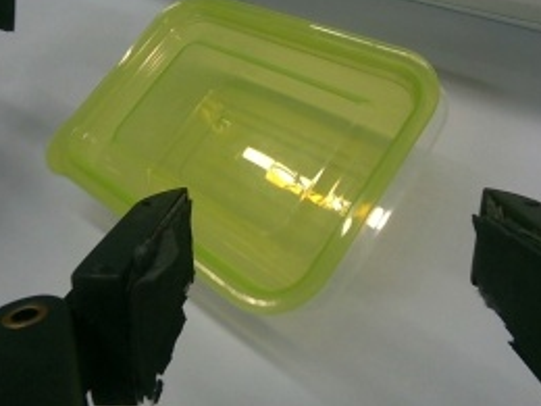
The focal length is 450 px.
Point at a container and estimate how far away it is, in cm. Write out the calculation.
Pixel: (261, 140)
Endpoints: (137, 40), (383, 221)
Apparent size = √((383 - 137)² + (221 - 40)²) = 305 px
Actual size ≈ 14.8 cm
Distance = focal length · actual size / apparent size = 450 · 14.8 / 305 = 21.8 cm
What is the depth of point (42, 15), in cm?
35.8
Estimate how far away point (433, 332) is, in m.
0.172
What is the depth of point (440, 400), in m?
0.161
